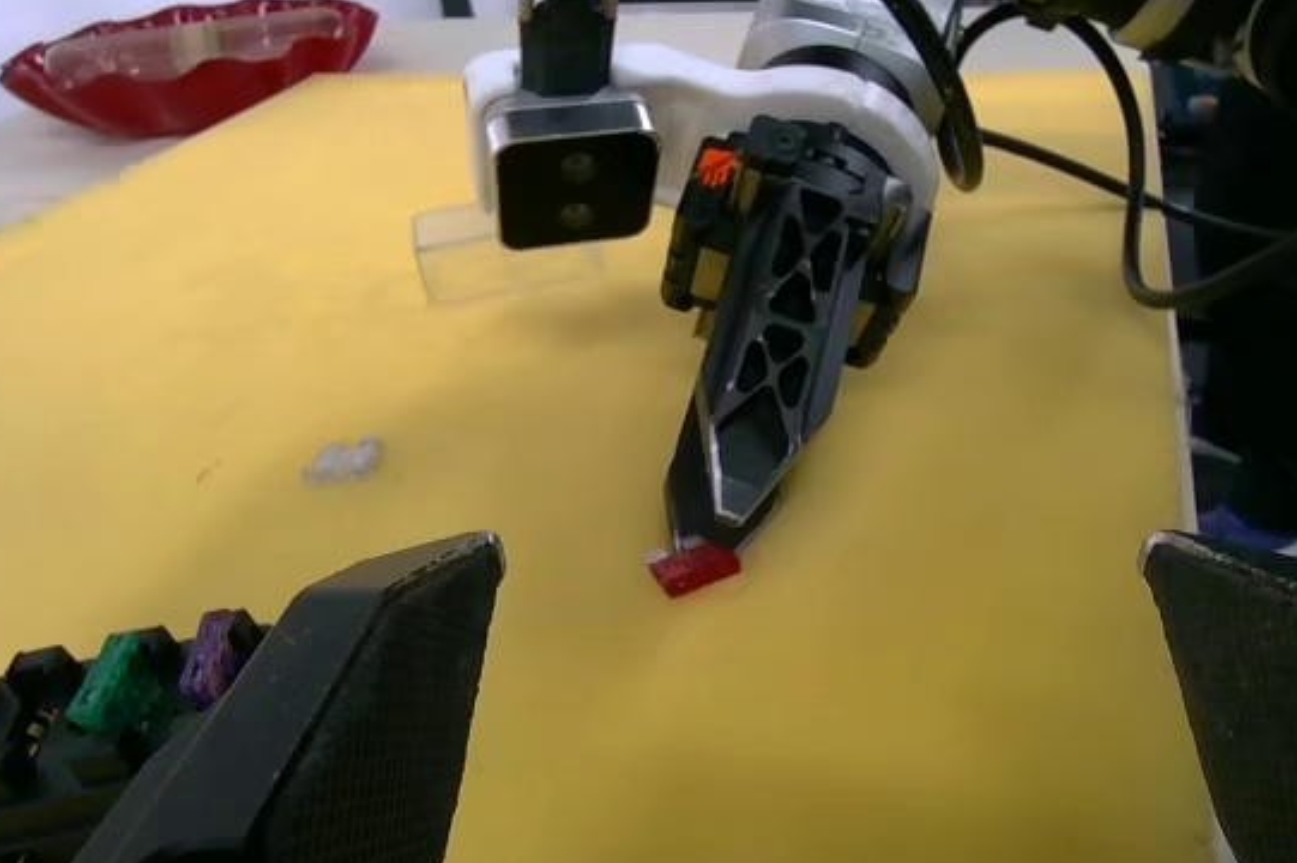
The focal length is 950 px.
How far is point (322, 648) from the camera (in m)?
0.069
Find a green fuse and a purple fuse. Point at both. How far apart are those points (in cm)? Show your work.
Green fuse: pixel (113, 677), depth ≈ 14.7 cm
Purple fuse: pixel (214, 646), depth ≈ 15.0 cm
Gap across the image ≈ 1.5 cm
Depth gap = 15.0 − 14.7 = 0.3 cm
Straight-line distance = √(gap across the image² + depth gap²) = √(1.5² + 0.3²) = 1.5 cm
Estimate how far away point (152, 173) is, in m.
0.535
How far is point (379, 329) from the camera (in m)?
0.326
